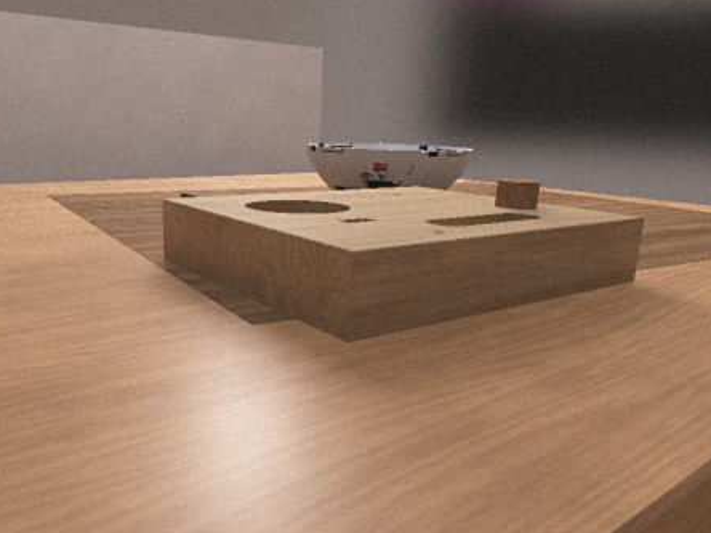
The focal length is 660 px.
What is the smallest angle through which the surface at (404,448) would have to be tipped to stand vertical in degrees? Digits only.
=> 90
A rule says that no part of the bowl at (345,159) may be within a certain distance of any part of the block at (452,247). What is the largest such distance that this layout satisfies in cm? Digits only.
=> 5
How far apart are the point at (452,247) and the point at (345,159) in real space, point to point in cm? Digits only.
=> 27
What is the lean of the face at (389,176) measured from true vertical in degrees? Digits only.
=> 34
